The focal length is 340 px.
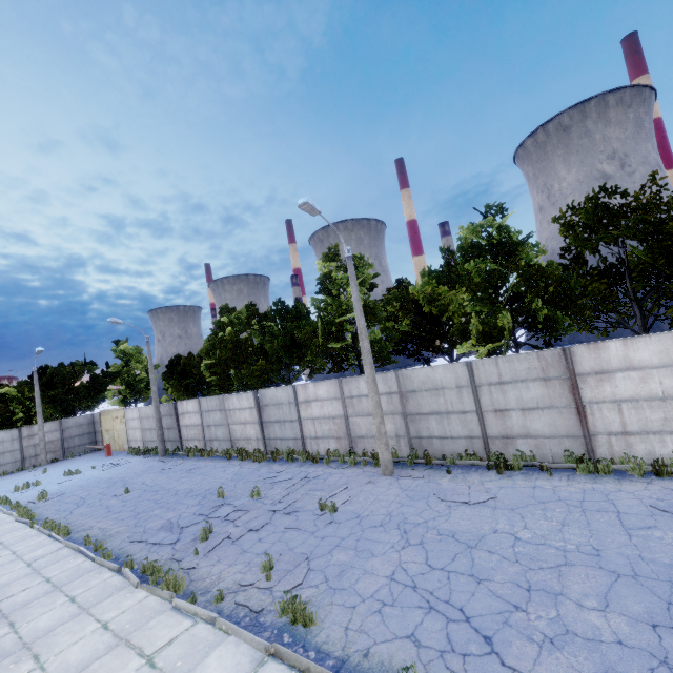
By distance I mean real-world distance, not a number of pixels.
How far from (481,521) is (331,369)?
13.1 metres

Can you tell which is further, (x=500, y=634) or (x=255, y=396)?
(x=255, y=396)

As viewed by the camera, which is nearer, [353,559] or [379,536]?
[353,559]

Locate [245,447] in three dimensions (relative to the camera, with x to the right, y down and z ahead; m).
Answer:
(-5.44, 6.64, 20.14)

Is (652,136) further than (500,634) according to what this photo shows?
Yes

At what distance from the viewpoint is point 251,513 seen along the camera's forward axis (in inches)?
443

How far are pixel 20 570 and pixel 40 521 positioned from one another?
463 cm

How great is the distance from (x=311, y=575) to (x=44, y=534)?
12.1 metres

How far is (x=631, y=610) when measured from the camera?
5.14 metres

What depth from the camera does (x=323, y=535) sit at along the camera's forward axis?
904 cm

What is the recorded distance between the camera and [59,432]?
105ft

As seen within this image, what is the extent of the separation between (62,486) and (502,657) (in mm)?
25163

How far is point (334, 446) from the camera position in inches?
645

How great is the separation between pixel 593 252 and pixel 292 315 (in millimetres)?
15404

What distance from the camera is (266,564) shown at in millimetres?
7832

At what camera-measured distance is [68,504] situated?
53.8ft

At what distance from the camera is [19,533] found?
1342cm

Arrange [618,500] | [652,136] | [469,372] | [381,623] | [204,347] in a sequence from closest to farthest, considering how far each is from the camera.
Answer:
[381,623]
[618,500]
[469,372]
[204,347]
[652,136]

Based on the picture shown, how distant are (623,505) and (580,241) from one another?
10.2m

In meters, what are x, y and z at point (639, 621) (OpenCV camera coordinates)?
(4.44, 4.18, 4.93)

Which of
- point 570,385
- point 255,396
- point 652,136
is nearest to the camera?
point 570,385

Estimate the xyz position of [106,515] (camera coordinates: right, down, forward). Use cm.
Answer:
(-937, 731, 1373)

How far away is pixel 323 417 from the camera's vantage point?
54.9ft
